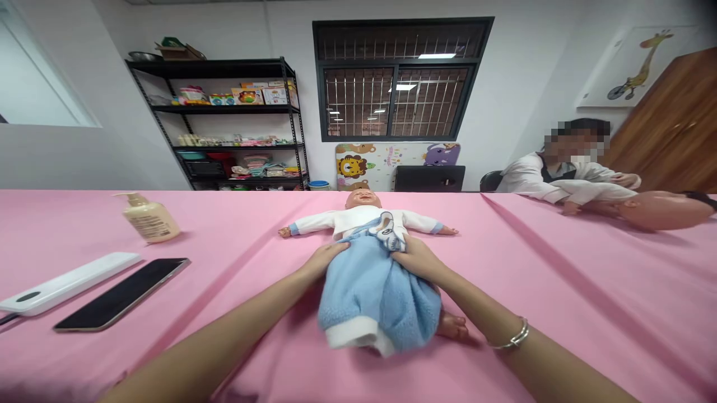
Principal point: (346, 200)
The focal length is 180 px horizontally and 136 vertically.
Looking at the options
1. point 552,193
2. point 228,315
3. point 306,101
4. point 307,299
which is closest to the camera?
point 228,315

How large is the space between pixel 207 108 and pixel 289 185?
1.379 metres

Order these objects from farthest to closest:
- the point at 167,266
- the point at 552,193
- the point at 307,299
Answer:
the point at 552,193 → the point at 167,266 → the point at 307,299

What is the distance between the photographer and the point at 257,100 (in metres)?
1.801

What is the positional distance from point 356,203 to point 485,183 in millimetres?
1204

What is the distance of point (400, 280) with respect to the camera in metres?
0.261

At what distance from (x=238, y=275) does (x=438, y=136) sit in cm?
273.8

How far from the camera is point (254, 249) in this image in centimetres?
42.4

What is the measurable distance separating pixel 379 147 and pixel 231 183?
214.9 cm

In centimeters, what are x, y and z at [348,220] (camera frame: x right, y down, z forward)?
(0.5, 6.8, 46.5)

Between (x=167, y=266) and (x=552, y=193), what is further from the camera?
(x=552, y=193)

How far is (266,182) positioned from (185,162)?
3.451 feet

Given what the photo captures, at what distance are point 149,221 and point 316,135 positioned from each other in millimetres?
2034

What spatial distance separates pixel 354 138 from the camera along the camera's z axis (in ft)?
8.058

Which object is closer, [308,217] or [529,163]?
[308,217]

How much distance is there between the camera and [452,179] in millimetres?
2553

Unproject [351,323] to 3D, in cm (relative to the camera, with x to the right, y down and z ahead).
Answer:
(0.5, 16.3, 17.9)

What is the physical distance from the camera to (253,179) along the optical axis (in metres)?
2.396

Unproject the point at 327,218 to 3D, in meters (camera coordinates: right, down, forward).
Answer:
(-0.051, 0.065, 0.486)

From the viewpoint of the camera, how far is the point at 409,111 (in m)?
2.434

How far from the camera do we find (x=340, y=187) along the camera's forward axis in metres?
2.401

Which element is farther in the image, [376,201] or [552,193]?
[552,193]

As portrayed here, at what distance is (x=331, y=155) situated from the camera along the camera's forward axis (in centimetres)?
225.1
